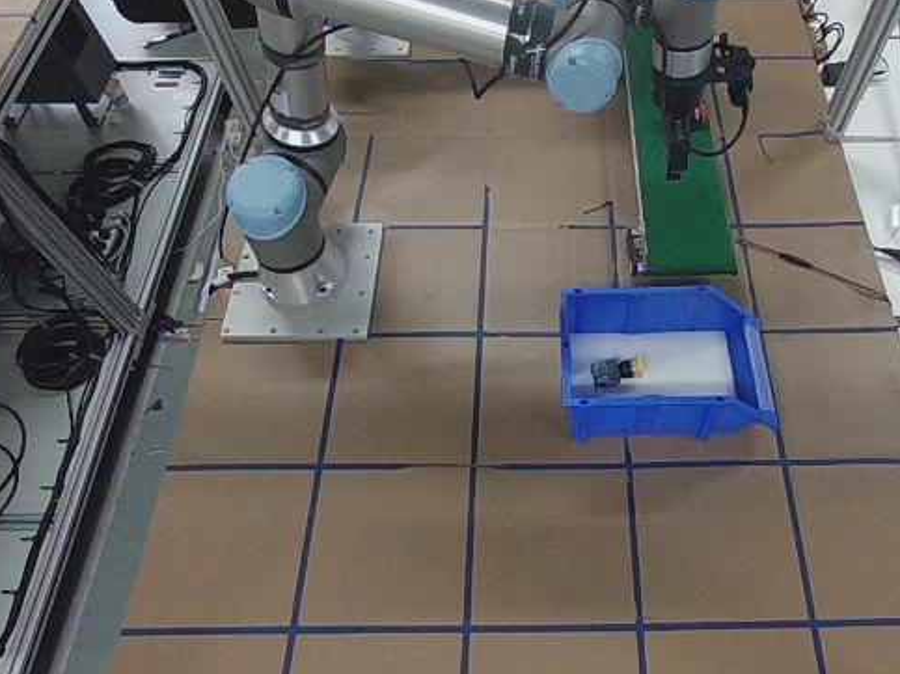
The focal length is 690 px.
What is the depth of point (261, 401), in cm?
111.8
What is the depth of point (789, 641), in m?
0.93
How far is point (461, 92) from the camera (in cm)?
148.9
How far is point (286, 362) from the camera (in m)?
1.16
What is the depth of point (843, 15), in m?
1.73
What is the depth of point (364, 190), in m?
1.34
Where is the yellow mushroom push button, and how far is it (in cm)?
(606, 373), 107.9 cm
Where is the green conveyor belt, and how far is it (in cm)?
(686, 222), 121.2 cm
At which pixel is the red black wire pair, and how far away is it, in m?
(790, 259), 1.251 m
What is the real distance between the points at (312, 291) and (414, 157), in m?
0.39
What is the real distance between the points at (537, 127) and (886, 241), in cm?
73.9
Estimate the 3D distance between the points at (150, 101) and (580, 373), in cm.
219.3
